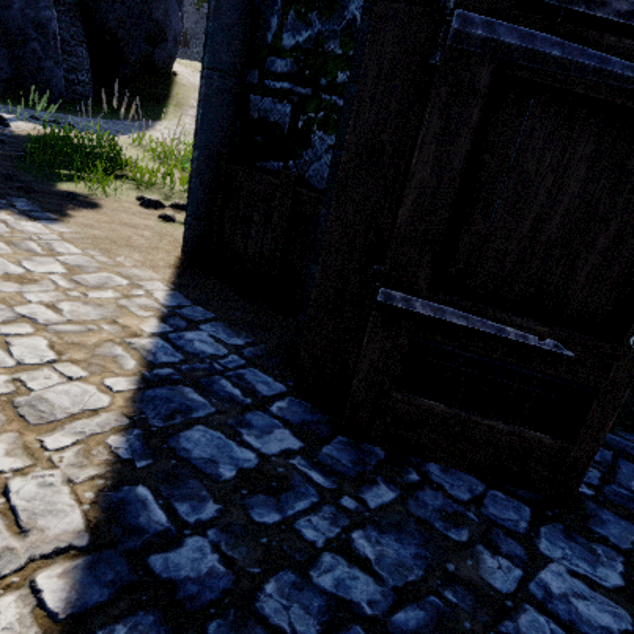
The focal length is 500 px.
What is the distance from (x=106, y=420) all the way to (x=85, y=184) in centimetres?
575

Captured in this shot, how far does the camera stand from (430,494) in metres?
2.49

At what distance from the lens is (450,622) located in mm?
1770

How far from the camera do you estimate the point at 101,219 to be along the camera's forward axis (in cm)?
626

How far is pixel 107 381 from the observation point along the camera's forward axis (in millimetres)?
2936

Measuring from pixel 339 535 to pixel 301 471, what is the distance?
1.48 feet

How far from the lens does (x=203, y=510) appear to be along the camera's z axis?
2.11 m

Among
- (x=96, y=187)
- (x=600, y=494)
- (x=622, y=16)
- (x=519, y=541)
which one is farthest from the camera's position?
(x=96, y=187)

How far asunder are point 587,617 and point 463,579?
0.54m

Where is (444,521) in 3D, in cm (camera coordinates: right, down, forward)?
(62, 100, 231)

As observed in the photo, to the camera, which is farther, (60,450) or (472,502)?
(472,502)

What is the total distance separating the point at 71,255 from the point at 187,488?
10.8ft

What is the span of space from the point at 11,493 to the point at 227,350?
5.77 feet

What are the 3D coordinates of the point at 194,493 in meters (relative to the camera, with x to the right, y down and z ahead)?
(-0.53, 0.78, 2.20)

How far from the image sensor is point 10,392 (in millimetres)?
2661

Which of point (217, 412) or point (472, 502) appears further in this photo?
point (217, 412)

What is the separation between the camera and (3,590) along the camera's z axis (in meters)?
1.63

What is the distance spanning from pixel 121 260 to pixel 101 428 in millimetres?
2811

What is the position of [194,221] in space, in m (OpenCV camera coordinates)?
(-1.20, -0.92, 5.35)

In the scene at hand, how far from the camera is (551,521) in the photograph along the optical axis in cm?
243

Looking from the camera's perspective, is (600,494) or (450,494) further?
(600,494)

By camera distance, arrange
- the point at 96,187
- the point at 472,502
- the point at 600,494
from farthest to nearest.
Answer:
the point at 96,187 → the point at 600,494 → the point at 472,502

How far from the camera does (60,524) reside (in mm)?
1920
